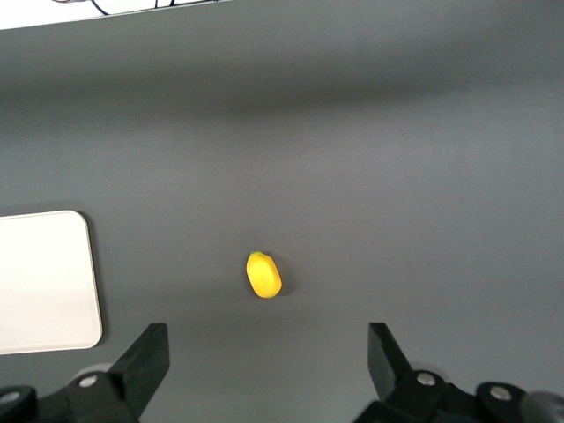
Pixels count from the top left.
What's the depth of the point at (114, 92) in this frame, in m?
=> 0.593m
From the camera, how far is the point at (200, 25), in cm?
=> 57.4cm
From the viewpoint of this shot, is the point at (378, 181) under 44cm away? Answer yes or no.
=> no
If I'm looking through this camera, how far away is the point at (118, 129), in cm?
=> 59.7cm
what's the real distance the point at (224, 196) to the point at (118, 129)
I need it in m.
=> 0.214m
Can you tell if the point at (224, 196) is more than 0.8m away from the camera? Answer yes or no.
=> no
